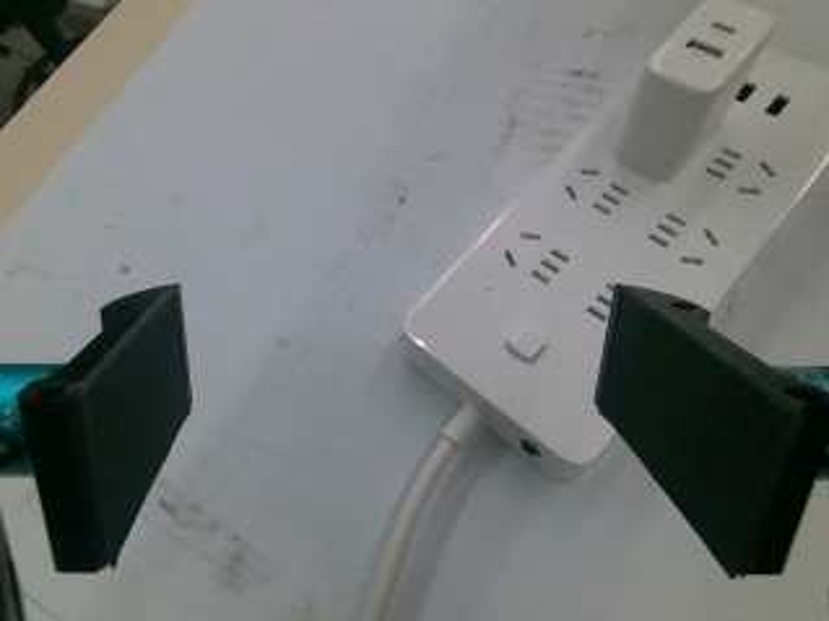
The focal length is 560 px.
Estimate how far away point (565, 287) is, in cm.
21.8
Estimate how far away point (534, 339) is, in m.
0.210
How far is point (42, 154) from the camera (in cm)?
37.1
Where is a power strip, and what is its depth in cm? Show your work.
Position in the image: (604, 227)
Endpoints: (556, 161), (723, 293)
Size in the image = √((723 - 556)² + (293 - 161)²) = 213 px
Real size ≈ 8.5 cm
Distance from the camera = focal length · real size / size in the image = 560 · 8.5 / 213 = 22.3 cm
